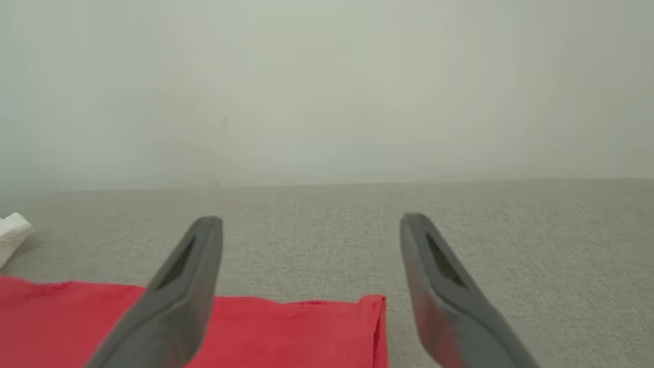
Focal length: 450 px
Estimate how far from the lens the wall seen at (326, 16) is. Answer: Around 51.0 cm.
What is the depth value of the spot at pixel (460, 73)? Answer: Around 52.9 cm.
Work out which of the spot at pixel (229, 214) and the spot at pixel (356, 20) is closer to the camera. Answer: The spot at pixel (229, 214).
What is the distance between the camera and the spot at pixel (22, 52)? Answer: Around 54.8 cm.
